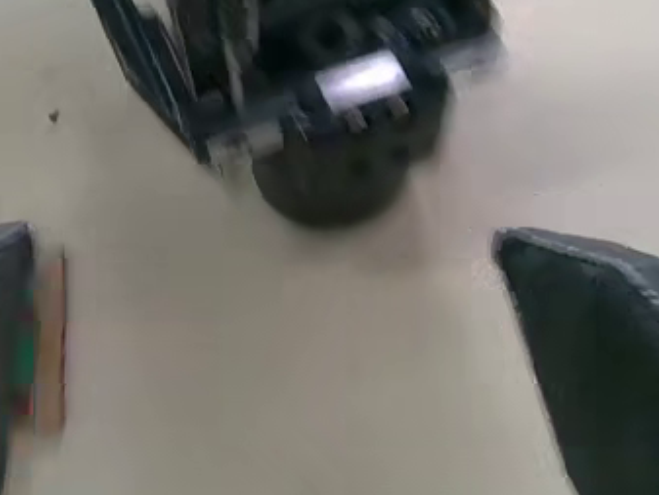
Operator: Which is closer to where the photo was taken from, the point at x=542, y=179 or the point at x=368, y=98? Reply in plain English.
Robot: It's the point at x=368, y=98.
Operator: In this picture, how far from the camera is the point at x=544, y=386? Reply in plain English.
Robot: The depth is 9.8 cm.
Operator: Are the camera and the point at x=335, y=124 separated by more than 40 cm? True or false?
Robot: False.
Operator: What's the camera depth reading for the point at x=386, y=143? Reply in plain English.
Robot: I'd estimate 17.8 cm.
